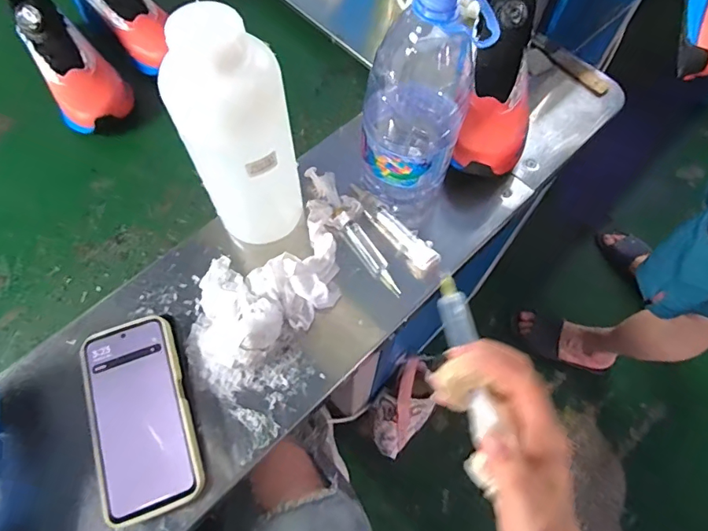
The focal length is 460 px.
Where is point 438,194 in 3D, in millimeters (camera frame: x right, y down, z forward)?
(105, -88, 571)

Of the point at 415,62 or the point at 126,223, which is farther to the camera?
the point at 126,223

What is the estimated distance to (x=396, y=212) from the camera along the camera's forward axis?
0.546 m

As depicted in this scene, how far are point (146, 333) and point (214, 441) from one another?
124 mm

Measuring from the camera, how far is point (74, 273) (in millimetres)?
547

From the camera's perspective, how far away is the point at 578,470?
1.104m

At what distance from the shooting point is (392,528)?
1080 millimetres

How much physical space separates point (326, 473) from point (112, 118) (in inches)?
20.38

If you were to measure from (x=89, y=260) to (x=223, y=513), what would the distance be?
321 millimetres

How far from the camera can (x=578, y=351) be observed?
1181 mm

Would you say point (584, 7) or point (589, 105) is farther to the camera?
point (584, 7)

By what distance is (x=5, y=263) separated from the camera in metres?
0.548

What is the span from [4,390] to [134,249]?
0.619 feet

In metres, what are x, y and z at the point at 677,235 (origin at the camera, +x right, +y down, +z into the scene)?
(0.481, -0.045, 0.675)

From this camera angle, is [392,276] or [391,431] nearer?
[392,276]

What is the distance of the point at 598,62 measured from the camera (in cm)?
119.8

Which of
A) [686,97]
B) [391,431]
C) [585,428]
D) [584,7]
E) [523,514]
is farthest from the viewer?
[686,97]

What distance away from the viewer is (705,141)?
1.462 metres

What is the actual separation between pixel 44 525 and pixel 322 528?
10.47 inches

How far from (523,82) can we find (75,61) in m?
0.569

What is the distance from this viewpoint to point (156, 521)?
0.415m

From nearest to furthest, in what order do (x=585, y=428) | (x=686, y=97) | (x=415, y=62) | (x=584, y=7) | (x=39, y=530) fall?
(x=415, y=62) → (x=39, y=530) → (x=584, y=7) → (x=585, y=428) → (x=686, y=97)

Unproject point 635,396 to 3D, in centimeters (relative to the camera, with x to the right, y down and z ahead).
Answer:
(72.3, 33.4, 118.3)
